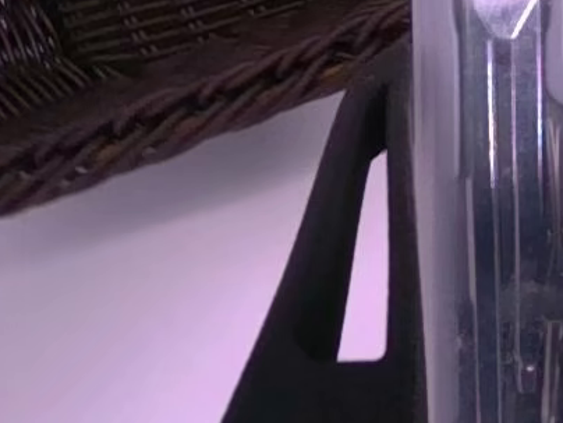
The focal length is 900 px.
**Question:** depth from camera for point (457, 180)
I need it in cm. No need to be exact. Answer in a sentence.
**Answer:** Point (457, 180) is at a depth of 16 centimeters.

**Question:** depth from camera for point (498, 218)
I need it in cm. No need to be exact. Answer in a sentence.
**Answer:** Point (498, 218) is at a depth of 16 centimeters.

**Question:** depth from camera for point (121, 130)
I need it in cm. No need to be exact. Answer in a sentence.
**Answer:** Point (121, 130) is at a depth of 24 centimeters.

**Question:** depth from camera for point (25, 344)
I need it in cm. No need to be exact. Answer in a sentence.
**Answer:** Point (25, 344) is at a depth of 37 centimeters.

